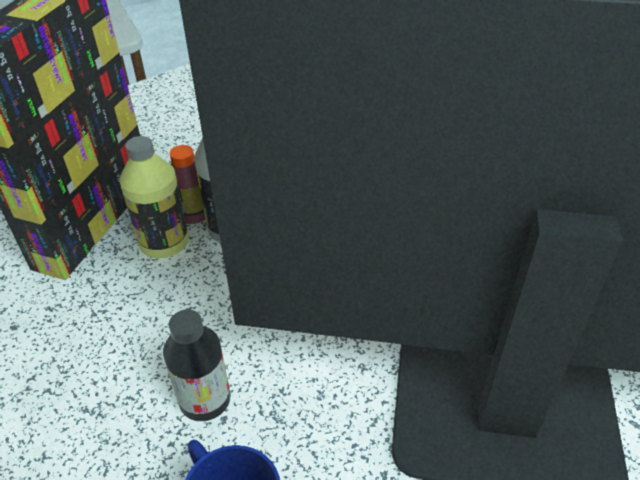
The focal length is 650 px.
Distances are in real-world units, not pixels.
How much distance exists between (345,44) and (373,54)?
1.8cm

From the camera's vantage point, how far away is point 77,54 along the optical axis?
0.726 metres

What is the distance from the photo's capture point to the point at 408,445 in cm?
62.8

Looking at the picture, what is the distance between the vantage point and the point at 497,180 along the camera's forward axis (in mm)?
455

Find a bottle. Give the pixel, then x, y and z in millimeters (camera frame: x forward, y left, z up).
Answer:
(187, 183), at (822, 168, 72)

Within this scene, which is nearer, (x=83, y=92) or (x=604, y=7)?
(x=604, y=7)

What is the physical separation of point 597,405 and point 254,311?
360 mm

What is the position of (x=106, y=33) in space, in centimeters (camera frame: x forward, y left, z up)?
(76.5, 25.2, 24.4)

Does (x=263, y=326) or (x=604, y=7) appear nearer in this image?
(x=604, y=7)

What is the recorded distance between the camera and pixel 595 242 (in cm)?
44.6

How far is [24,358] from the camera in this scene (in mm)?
719

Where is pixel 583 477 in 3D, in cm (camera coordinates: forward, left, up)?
(60.3, -24.5, -22.1)

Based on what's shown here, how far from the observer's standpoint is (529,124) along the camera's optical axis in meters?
0.420

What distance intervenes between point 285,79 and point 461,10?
0.119 m

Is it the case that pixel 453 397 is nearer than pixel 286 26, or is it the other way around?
pixel 286 26

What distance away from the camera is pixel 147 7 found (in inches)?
114.34

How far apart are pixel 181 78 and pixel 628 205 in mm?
863

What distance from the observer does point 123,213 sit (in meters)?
0.888
